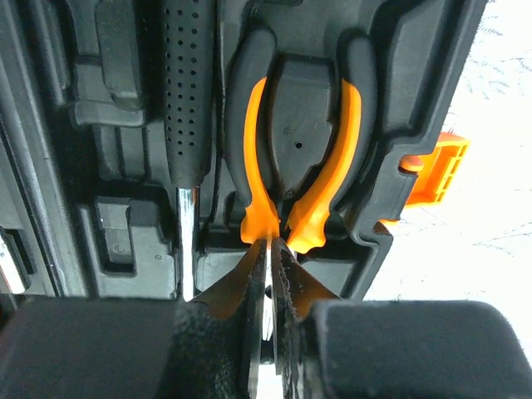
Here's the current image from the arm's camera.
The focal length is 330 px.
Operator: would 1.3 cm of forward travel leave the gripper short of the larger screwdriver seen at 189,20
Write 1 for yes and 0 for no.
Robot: 1
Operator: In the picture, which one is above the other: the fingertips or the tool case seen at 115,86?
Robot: The tool case seen at 115,86
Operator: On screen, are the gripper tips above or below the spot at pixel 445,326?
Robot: Above
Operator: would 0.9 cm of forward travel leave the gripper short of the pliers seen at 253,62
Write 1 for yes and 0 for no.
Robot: 1
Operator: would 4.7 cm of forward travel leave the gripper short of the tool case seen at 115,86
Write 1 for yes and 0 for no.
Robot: 0
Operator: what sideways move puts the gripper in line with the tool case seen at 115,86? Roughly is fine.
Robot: Left: 5 cm
